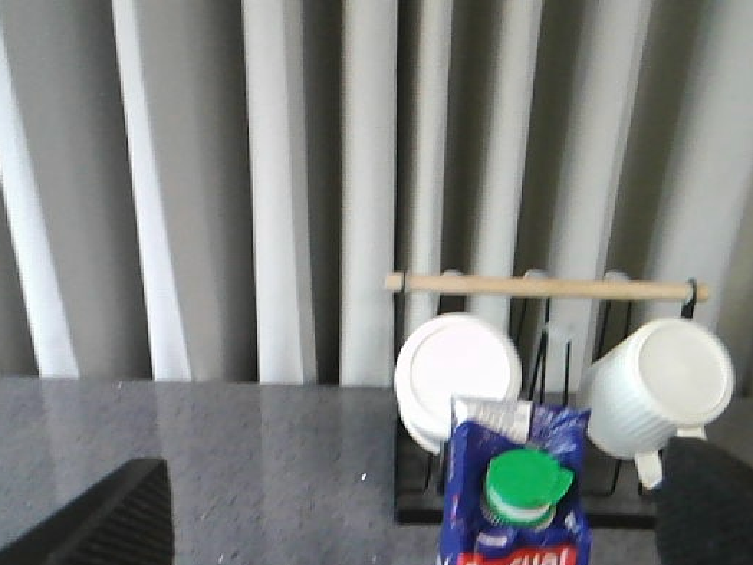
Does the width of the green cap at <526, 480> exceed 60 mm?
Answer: No
